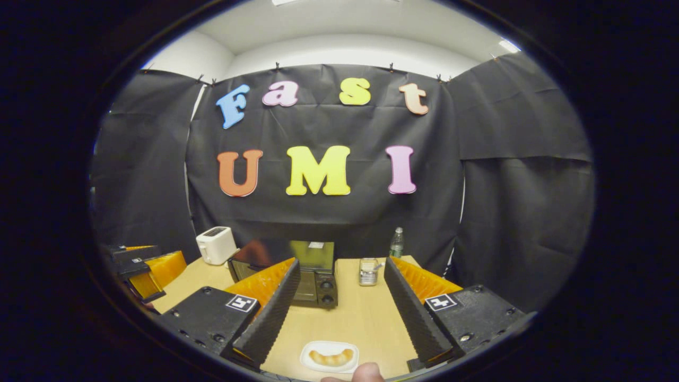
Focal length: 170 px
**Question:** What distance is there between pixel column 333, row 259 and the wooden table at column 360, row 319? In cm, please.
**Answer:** About 24.6 cm.

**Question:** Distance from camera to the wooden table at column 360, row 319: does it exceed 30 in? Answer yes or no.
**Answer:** No.

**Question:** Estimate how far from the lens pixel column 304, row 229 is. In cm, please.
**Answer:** The camera is 92.5 cm from pixel column 304, row 229.

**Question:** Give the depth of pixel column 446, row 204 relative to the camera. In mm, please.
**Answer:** I'd estimate 934 mm.

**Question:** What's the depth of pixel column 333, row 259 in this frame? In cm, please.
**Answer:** Depth: 50.9 cm.

